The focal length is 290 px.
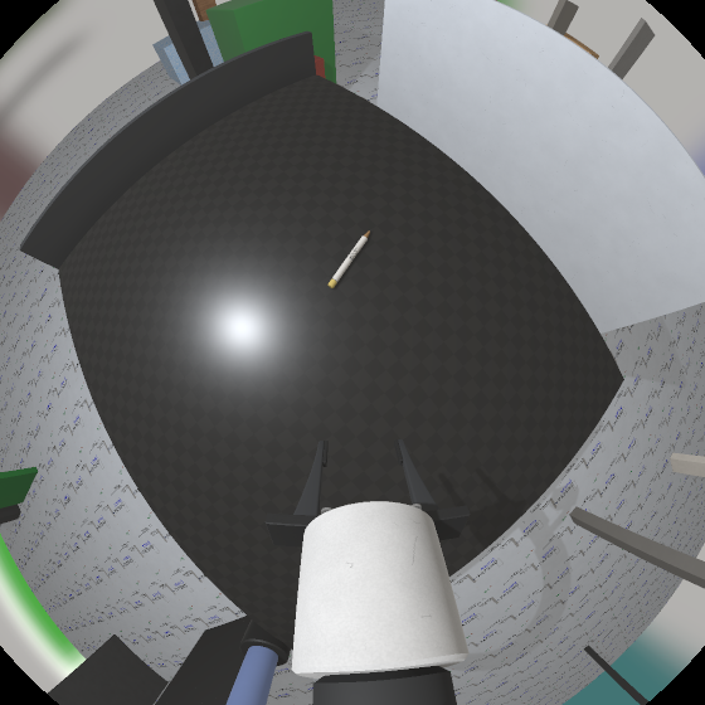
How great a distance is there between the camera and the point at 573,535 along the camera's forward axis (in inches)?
39.05

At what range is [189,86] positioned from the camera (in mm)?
325

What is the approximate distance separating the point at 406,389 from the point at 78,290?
0.66 m

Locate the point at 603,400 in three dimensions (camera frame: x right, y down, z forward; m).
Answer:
(0.442, 0.085, 0.359)

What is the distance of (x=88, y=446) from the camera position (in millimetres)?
1054

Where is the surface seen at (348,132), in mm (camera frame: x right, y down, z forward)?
(-8, -413, 426)

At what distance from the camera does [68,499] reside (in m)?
1.00

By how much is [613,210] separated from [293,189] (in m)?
0.63

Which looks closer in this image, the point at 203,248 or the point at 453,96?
the point at 203,248

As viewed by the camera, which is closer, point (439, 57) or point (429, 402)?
point (429, 402)

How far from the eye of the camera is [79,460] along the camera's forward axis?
104.0cm

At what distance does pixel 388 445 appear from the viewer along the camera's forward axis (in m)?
0.35

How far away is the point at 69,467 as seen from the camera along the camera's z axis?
103.0cm

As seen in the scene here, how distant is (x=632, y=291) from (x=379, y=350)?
0.63m

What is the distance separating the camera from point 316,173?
41.1 cm

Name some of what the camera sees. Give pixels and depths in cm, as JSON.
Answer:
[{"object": "pen", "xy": [349, 259], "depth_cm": 37.9}]

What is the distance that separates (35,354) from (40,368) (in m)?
0.15

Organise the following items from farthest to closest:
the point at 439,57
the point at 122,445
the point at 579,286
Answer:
the point at 579,286, the point at 439,57, the point at 122,445
